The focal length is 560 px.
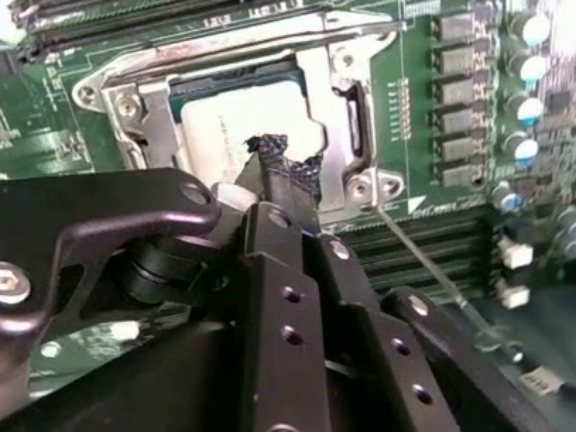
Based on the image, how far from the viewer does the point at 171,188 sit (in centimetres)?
10.8

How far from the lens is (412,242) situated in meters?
0.22

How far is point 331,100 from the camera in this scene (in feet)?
0.59

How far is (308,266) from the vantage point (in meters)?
0.12

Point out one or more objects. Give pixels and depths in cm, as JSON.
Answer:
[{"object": "cpu", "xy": [212, 123], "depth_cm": 17.6}]

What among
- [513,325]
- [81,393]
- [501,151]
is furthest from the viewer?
[513,325]

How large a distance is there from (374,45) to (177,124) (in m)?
0.07

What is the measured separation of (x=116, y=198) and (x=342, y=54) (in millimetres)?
100

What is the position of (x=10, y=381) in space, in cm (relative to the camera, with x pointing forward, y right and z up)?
(6.8, -3.5, -2.1)

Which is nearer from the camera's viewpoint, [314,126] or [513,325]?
[314,126]

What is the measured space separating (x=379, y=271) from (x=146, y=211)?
0.14 meters

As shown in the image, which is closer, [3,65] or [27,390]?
[27,390]

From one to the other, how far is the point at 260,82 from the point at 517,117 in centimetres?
8.6

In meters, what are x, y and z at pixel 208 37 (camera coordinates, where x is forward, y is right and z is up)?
(0.168, -0.024, 0.054)

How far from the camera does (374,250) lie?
0.22 metres

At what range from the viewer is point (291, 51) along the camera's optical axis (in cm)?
17.0

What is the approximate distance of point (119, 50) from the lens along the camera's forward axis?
0.17 meters

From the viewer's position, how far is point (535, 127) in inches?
7.95
